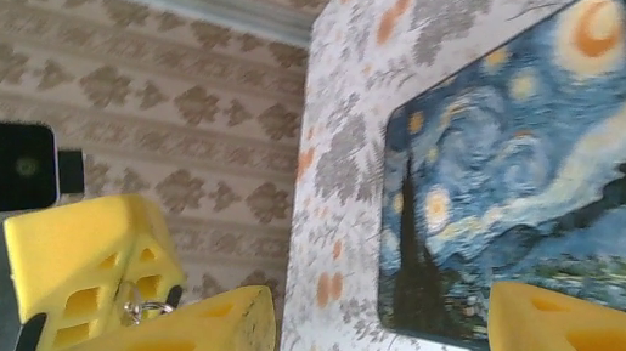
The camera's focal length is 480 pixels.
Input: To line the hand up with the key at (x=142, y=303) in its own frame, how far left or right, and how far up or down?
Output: Left by 0.079 metres, down by 0.050 metres.
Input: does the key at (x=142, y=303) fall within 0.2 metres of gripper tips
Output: Yes.
